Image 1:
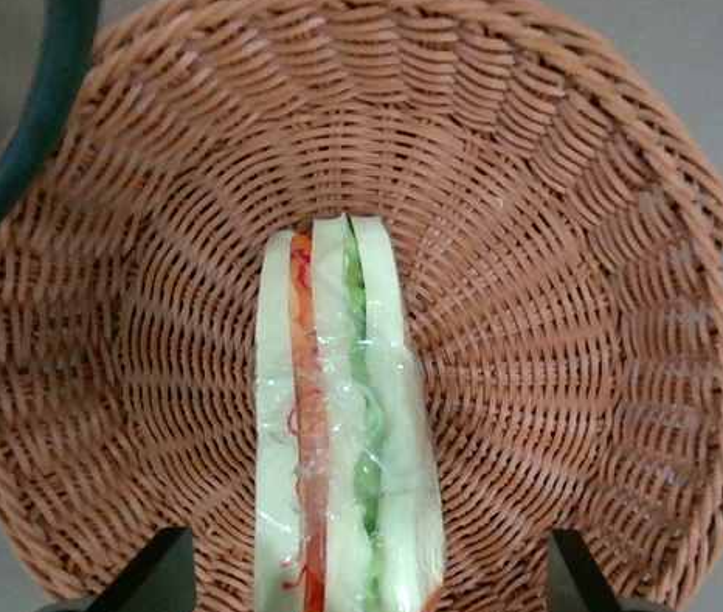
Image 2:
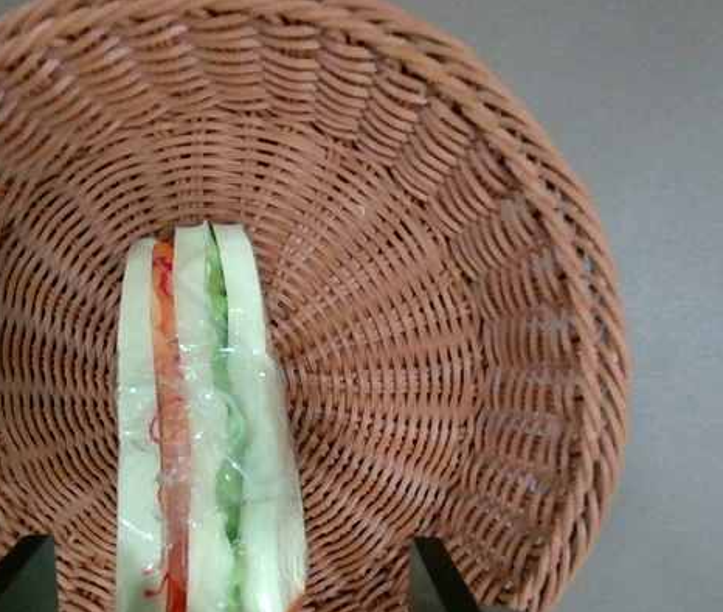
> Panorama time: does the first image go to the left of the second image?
Yes.
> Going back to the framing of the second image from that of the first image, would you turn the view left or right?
Right.
